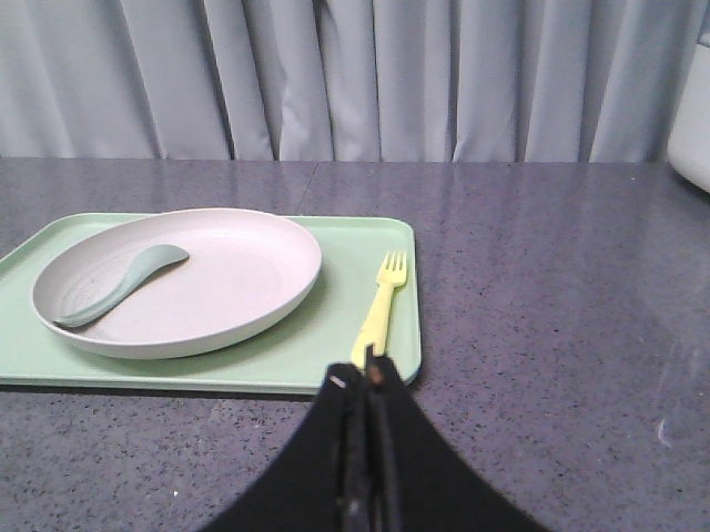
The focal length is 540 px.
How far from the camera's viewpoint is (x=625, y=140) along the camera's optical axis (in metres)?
0.75

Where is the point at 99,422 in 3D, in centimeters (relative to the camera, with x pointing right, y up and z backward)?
(-15.5, -10.4, -33.8)

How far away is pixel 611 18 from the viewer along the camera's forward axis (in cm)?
68.9

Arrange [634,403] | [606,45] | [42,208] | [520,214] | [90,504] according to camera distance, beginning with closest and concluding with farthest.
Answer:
1. [90,504]
2. [634,403]
3. [520,214]
4. [42,208]
5. [606,45]

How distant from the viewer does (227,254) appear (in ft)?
1.71

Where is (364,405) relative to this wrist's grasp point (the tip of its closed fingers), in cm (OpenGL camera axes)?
(-0.1, 0.6, 2.3)

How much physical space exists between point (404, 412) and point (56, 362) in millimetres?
372

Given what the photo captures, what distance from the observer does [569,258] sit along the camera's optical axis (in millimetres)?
514

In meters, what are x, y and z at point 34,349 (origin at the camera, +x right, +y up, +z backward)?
(-0.230, -0.070, -0.401)

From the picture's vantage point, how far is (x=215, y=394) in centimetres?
35.8

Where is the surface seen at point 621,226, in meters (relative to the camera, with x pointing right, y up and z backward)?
(0.282, 0.028, -0.575)

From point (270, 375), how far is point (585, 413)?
0.659 feet

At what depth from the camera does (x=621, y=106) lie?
72.7 cm

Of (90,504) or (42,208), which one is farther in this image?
(42,208)

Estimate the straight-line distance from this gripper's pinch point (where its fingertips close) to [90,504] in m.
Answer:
0.24

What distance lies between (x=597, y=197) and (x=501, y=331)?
0.32 m

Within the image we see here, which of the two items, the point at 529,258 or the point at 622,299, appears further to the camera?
the point at 529,258

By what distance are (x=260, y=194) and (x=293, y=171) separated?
0.302 ft

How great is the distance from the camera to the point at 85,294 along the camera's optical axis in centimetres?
45.7

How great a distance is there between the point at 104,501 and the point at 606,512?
256 millimetres

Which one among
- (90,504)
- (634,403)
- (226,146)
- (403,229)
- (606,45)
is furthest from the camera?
(226,146)

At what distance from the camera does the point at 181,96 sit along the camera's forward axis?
0.78 meters

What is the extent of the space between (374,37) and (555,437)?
58.1 cm

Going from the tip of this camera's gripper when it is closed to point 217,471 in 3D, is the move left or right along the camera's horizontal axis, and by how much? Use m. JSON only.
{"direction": "left", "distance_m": 0.076}

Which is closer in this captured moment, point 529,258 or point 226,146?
point 529,258

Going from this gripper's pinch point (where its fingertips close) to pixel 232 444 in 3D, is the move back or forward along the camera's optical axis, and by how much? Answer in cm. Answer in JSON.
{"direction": "forward", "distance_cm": 20.2}

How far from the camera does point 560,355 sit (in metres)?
0.39
